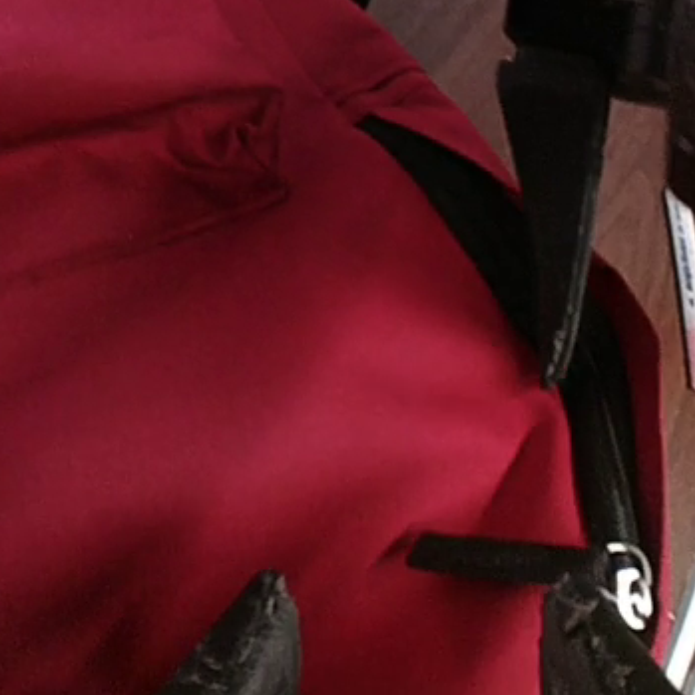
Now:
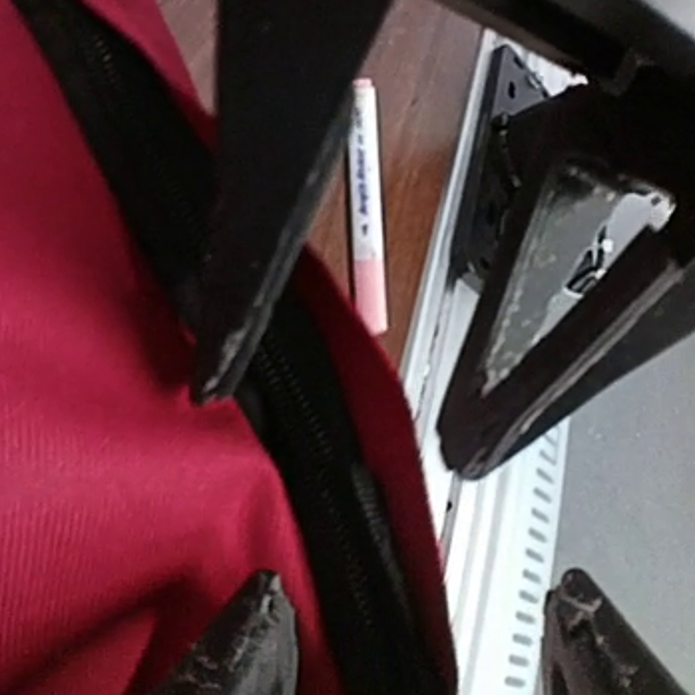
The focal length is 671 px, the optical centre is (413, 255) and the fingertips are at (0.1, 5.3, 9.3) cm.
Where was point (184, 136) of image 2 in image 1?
[508, 211]
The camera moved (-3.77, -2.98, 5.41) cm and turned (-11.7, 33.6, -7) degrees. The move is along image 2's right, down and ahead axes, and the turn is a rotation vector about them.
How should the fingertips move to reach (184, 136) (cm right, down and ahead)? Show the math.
Match in image 1: (508, 211)
Lens distortion: too large to triangulate
Depth ~ 11.6 cm
Right of the camera ~ -4.2 cm
Down from the camera ~ -2.2 cm
From the fingertips = (right, down, depth) - fingertips = (-4.2, -2.2, 11.6) - (0.1, 5.3, 9.3) = (-4.3, -7.5, 2.3) cm
Would closing now pinch that exact spot? no
